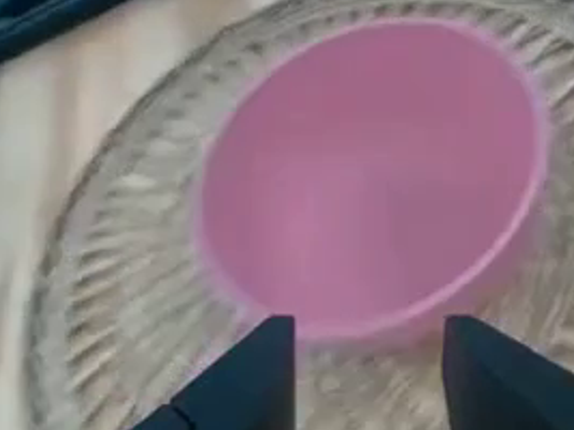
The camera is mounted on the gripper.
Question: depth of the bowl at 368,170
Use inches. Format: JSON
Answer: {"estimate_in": 13.8}

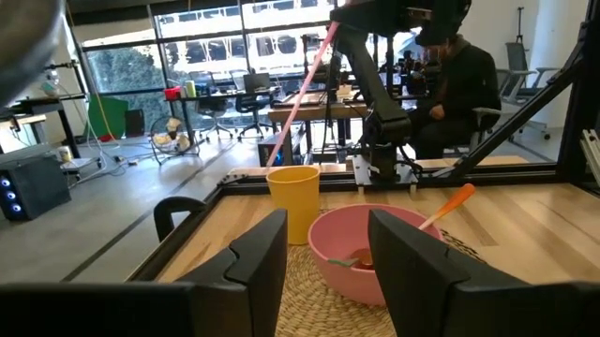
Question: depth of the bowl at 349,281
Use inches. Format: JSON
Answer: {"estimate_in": 11.9}

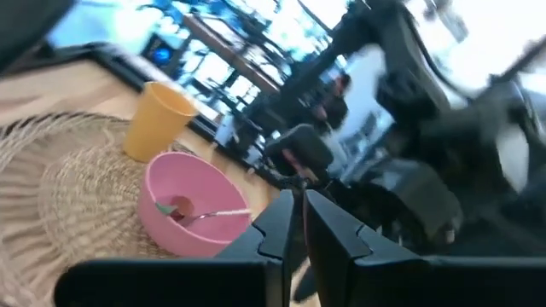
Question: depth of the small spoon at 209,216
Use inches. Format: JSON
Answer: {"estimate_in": 15.9}

